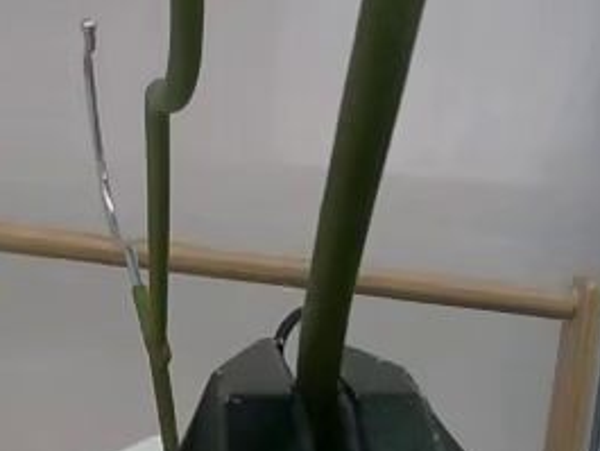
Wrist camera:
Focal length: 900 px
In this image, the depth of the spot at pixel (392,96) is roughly 7 cm.
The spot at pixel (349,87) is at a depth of 7 cm.
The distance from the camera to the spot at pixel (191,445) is 7 cm.
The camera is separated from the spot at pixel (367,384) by 8 cm.
